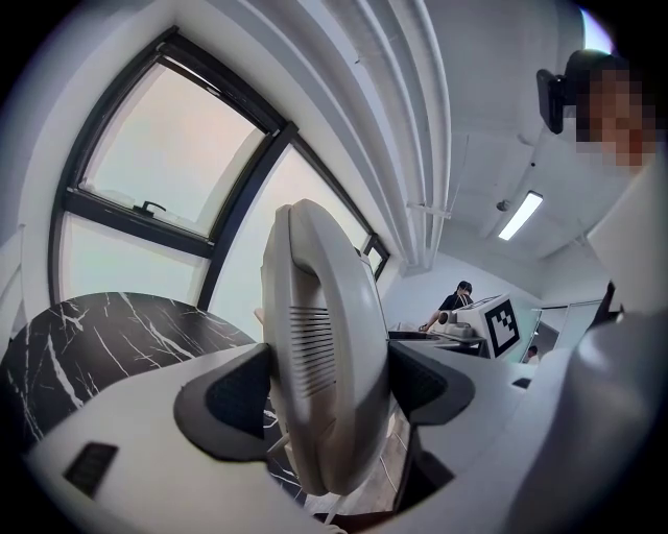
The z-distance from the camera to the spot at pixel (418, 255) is 2.69m.
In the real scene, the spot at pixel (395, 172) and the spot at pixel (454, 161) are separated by 1.43m, point to point.
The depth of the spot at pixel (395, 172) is 1.12m.
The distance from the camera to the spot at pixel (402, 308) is 3.20m.
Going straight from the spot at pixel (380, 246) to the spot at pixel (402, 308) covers 1.67m.
